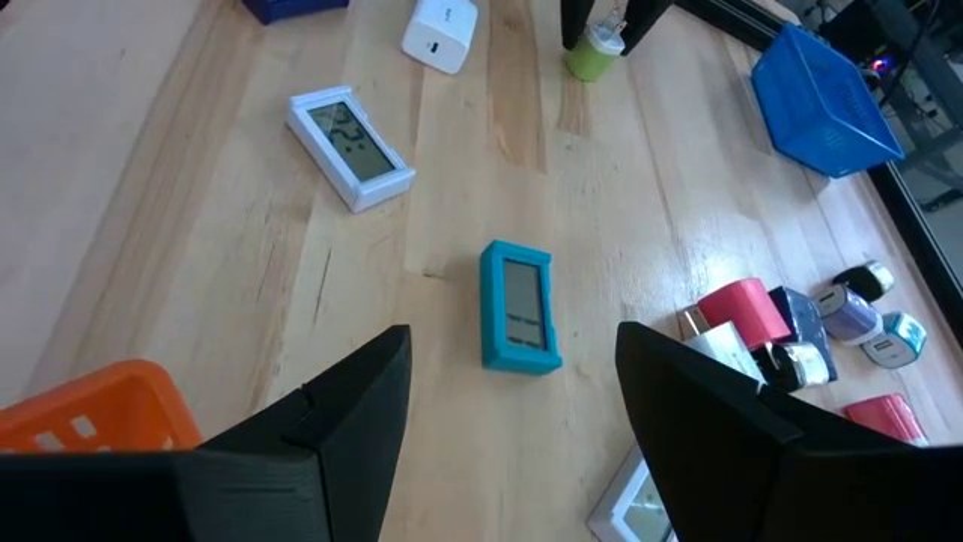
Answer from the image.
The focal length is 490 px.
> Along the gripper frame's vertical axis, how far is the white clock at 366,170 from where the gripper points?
Up: 16 mm.
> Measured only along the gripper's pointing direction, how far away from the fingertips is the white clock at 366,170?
143 mm.
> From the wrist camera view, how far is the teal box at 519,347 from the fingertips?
123 mm.
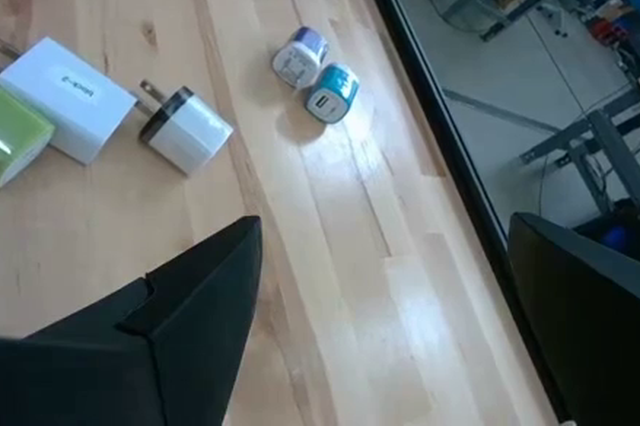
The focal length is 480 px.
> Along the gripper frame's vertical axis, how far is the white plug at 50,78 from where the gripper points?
Up: 18 mm.
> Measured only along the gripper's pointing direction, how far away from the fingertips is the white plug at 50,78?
104 mm.
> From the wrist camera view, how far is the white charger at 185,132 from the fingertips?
157 mm.
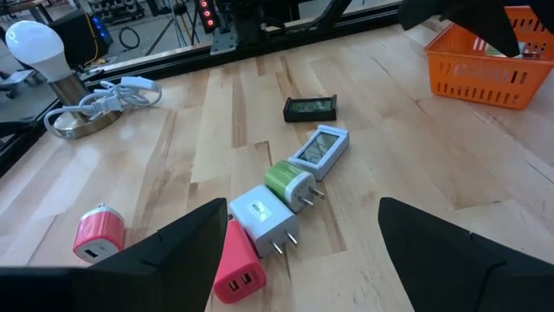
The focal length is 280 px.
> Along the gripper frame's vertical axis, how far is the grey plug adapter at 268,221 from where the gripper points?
Down: 56 mm.
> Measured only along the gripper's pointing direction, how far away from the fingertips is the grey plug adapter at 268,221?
78 mm.
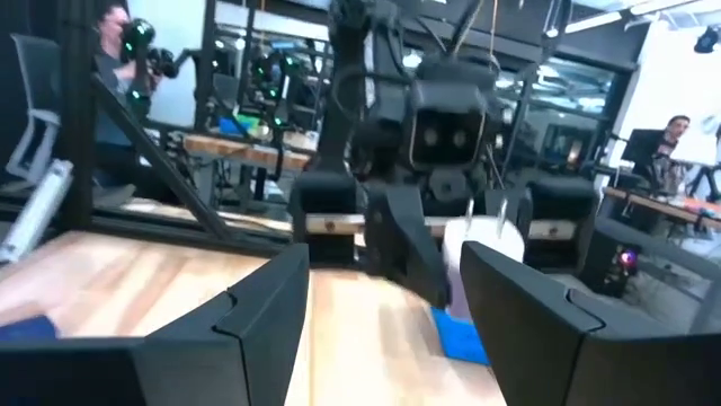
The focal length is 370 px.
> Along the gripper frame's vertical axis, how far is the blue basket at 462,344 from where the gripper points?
Down: 259 mm.
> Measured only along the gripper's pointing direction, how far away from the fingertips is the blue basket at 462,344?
253 mm.
